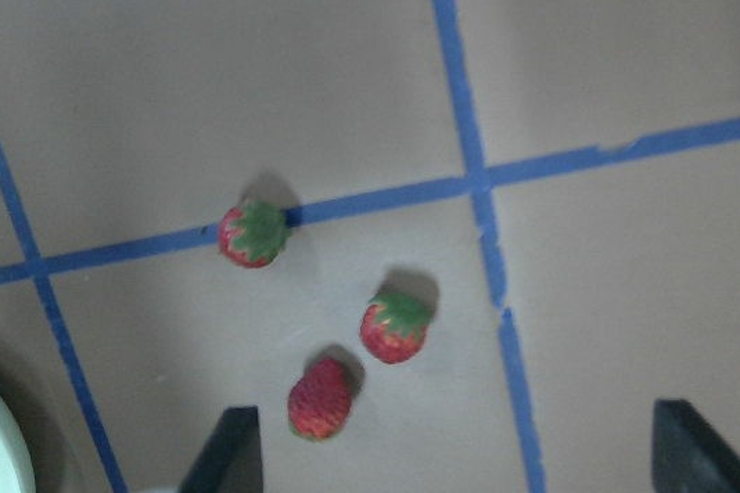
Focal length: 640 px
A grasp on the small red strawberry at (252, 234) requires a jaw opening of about 30 millimeters.
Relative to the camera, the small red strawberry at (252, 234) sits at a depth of 286 millimeters.
